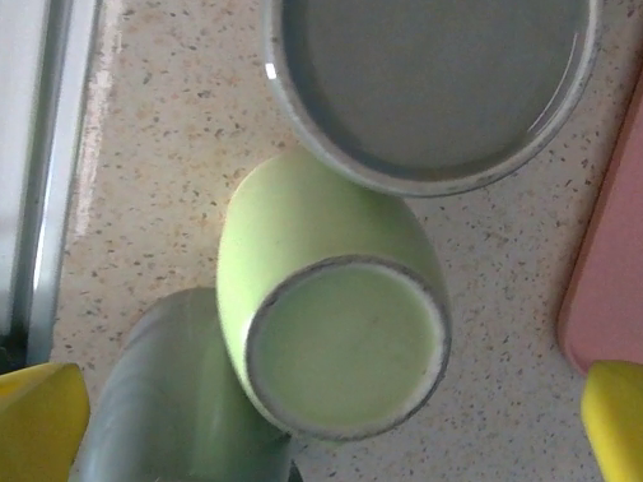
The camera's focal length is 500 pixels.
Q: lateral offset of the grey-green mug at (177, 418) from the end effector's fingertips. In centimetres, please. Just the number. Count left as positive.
+4.8
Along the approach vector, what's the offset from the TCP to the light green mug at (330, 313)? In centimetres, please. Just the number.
3.6
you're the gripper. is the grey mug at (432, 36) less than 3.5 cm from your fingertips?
No
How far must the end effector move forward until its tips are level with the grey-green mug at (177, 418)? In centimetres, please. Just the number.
4.1
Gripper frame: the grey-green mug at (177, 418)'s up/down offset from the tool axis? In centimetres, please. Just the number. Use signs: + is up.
-5.8
